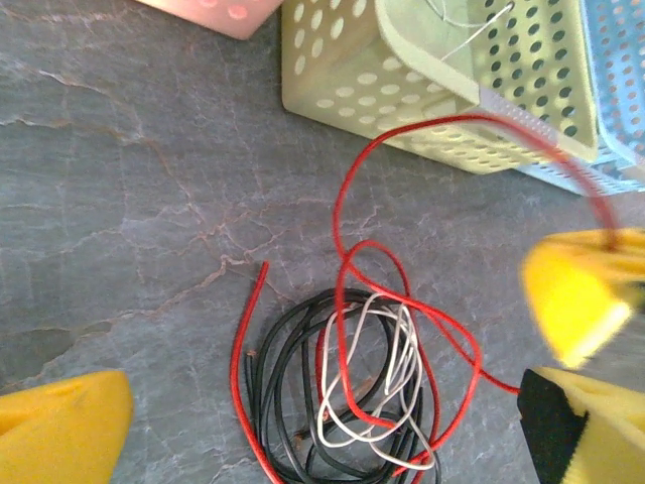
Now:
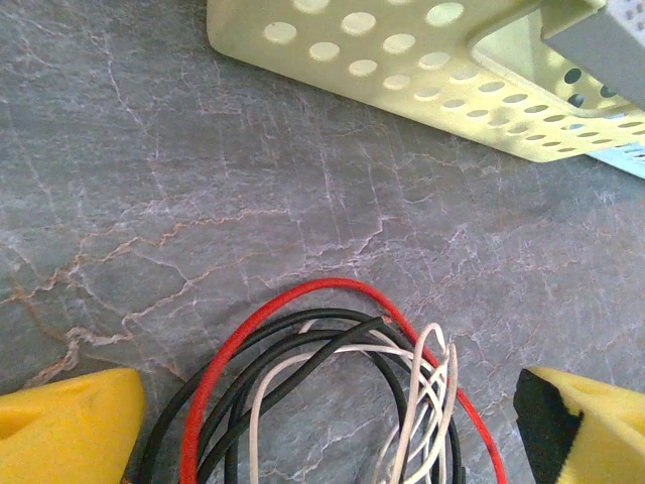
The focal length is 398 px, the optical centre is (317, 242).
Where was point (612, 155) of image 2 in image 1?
[533, 170]
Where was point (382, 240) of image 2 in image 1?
[376, 220]
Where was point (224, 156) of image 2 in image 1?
[289, 168]
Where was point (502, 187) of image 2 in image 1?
[454, 190]
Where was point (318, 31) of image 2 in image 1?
[345, 103]
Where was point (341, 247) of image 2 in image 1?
[352, 222]
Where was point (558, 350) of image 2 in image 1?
[493, 302]
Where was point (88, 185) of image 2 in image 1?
[226, 182]
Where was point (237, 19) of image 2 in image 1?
[304, 97]
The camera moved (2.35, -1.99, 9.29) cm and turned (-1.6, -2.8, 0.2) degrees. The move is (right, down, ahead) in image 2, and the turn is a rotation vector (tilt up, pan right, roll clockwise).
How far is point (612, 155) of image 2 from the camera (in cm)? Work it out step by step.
Same point in image 1: (533, 170)
Lens distortion: small
Without the rotation = (533, 170) rotated by (1.6, 2.8, -0.2) degrees = (560, 155)
Disparity in x = 560 − 612 = -52 px
Pixels from centre = 560 − 317 = 243 px
Depth = (focal length × move right − pixels from centre × move ahead) ÷ disparity = (398 × 2.35 − 243 × 9.29) ÷ (-52) = (935.3 − 2257.47) ÷ (-52) = -1322.17 ÷ (-52) = 25.4 cm
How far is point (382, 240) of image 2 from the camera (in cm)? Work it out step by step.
Same point in image 1: (376, 220)
Lens distortion: small
Without the rotation = (376, 220) rotated by (1.6, 2.8, -0.2) degrees = (396, 208)
Disparity in y = 208 − 240 = -32 px
Pixels from centre = 208 − 242 = -34 px
Depth = (focal length × move down − pixels from centre × move ahead) ÷ disparity = (398 × (-1.99) − (-34) × 9.29) ÷ (-32) = (-792.02 − (-315.86)) ÷ (-32) = -476.16 ÷ (-32) = 14.9 cm
